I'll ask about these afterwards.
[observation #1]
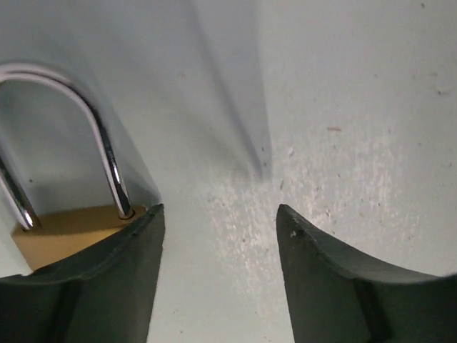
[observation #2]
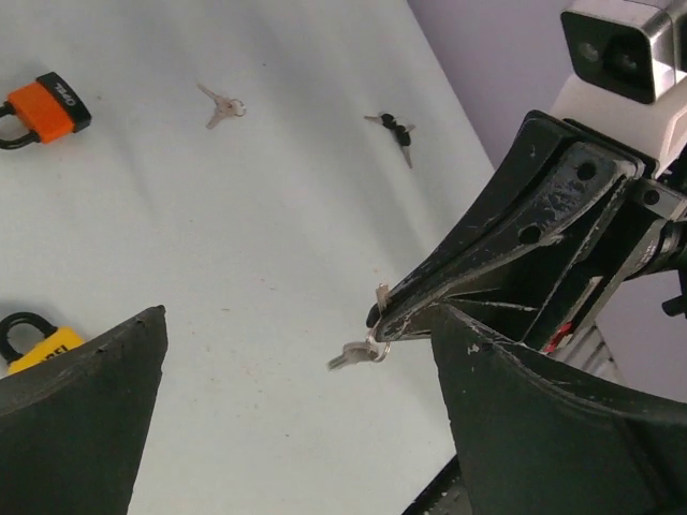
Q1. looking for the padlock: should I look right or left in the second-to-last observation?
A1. left

